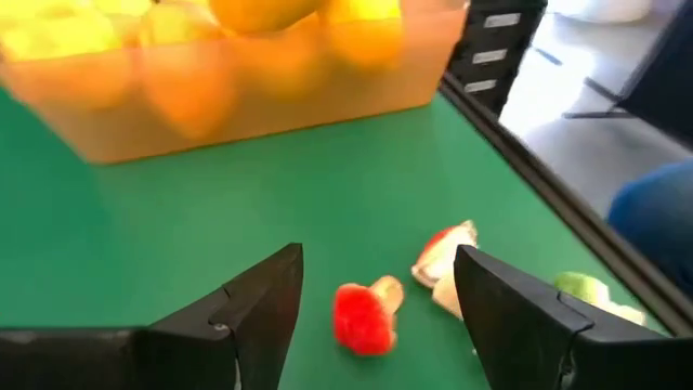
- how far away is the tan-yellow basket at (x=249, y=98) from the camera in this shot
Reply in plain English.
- I'd say 20.7 centimeters.
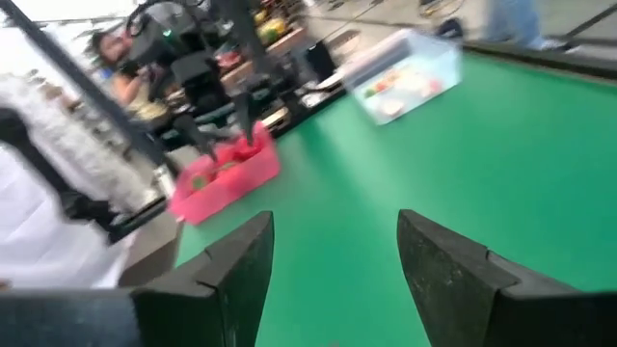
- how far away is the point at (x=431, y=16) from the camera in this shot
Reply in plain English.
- I'd say 384.1 centimeters.
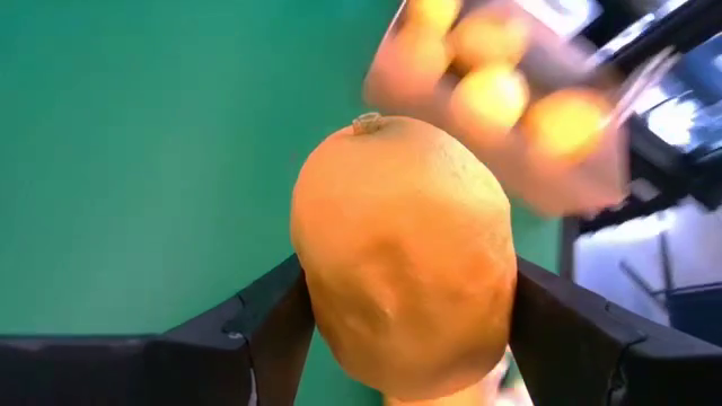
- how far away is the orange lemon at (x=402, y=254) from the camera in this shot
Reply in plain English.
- I'd say 7.3 centimeters.
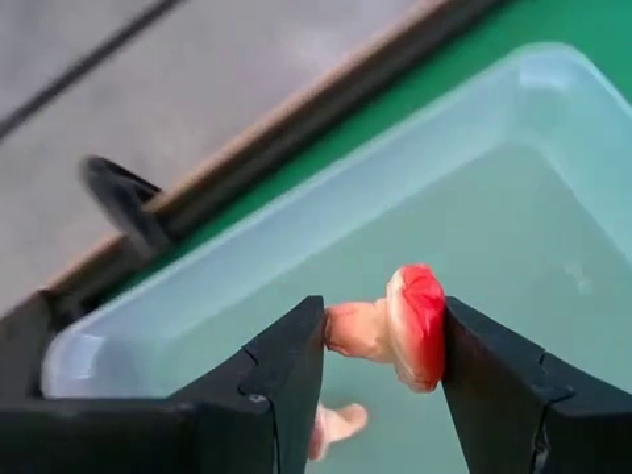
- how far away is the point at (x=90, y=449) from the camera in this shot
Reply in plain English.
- I'd say 3.6 centimeters.
